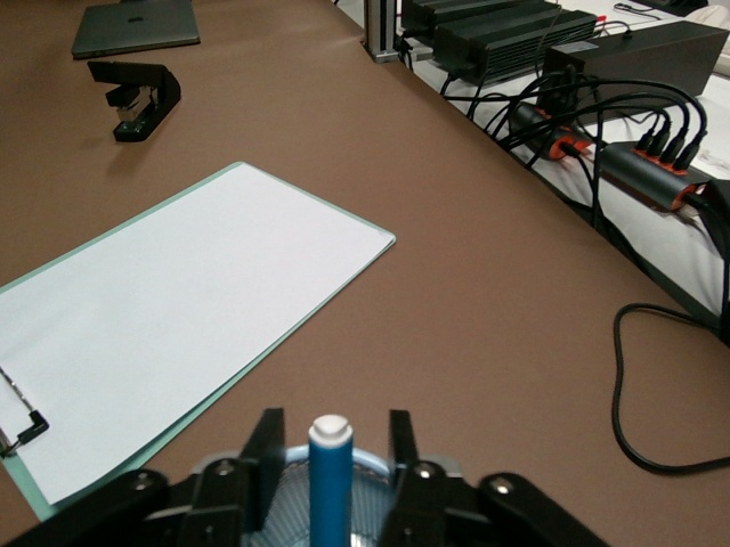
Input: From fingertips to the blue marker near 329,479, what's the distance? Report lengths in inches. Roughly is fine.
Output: 1 inch
